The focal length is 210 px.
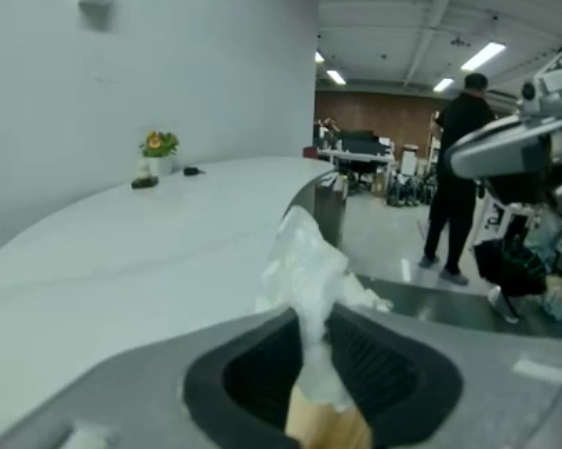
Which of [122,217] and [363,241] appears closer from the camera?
[122,217]

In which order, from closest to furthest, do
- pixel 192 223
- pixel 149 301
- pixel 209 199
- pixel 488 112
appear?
pixel 149 301 → pixel 192 223 → pixel 209 199 → pixel 488 112

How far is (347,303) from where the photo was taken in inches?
4.27

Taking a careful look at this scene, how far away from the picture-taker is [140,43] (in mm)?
445

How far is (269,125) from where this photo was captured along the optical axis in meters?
1.223

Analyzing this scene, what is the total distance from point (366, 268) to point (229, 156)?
136.1 centimetres

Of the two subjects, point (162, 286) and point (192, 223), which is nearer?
point (162, 286)

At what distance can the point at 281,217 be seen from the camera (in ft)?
1.258

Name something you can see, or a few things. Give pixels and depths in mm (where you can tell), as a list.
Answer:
- desk (108,270)
- person (461,187): 1130 mm

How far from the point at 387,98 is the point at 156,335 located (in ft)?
17.732

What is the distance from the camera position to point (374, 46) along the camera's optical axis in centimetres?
242.6

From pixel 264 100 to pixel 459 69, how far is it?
4198 mm

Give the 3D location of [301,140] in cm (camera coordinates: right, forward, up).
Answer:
(17.4, 172.2, 74.0)

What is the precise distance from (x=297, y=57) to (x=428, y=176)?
2988 mm

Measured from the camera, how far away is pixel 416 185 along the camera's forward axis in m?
2.931

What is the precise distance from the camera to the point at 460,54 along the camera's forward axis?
1921 mm

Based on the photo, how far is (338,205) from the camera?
1762 millimetres

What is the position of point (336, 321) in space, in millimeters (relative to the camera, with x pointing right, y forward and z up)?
(27, 99, -49)
